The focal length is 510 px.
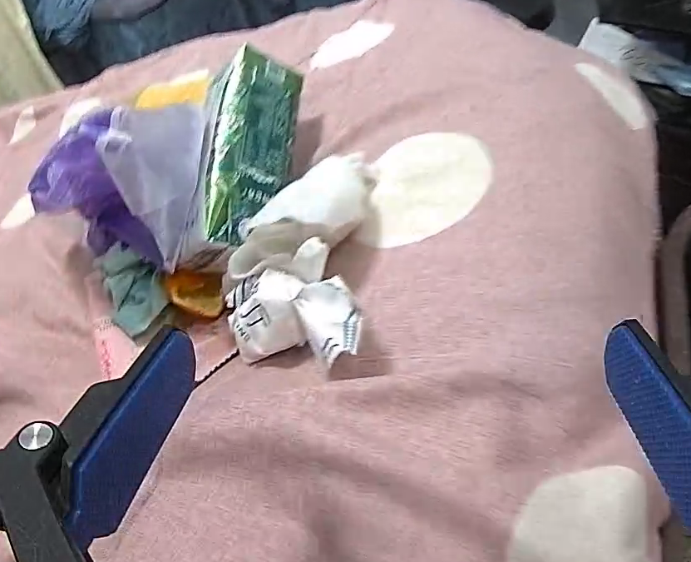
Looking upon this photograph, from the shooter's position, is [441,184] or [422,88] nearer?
[441,184]

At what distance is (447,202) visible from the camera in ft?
0.721

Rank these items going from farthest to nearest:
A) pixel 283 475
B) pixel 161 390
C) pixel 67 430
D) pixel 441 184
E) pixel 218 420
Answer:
1. pixel 441 184
2. pixel 218 420
3. pixel 283 475
4. pixel 161 390
5. pixel 67 430

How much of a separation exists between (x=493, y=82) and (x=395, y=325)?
163 mm

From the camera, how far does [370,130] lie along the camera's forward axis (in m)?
0.268

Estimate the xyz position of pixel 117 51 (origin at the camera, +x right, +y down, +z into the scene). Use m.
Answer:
(-0.818, -0.753, 1.526)

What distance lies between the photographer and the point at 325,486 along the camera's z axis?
5.77 inches

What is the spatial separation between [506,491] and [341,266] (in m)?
0.126

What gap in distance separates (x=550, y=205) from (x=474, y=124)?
6.5 centimetres

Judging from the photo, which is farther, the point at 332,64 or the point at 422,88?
the point at 332,64

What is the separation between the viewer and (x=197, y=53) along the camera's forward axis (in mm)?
502

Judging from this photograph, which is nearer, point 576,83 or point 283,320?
point 283,320

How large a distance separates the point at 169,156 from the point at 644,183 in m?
0.264

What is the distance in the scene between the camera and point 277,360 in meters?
0.210

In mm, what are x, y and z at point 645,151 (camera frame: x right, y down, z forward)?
(197, -80, 287)

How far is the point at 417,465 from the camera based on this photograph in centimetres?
14.1

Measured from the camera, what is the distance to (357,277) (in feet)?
0.713

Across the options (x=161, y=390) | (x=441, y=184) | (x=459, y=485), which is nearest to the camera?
(x=161, y=390)

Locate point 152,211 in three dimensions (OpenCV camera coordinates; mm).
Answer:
(-88, -29, 221)

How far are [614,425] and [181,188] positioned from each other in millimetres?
210

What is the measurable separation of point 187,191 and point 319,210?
0.241 ft

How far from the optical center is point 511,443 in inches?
5.71

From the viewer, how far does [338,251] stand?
0.762 feet
